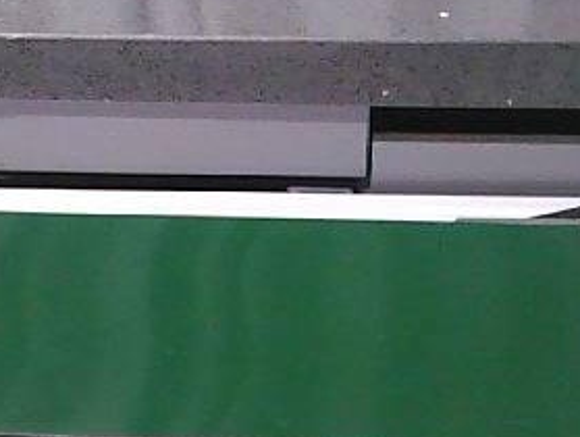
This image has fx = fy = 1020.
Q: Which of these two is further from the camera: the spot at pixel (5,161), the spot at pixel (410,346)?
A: the spot at pixel (5,161)
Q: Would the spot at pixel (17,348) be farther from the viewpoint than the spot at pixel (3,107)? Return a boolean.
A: false
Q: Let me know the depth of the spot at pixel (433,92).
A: ~588mm
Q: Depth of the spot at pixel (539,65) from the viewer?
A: ~577mm
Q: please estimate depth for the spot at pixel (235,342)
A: ~347mm
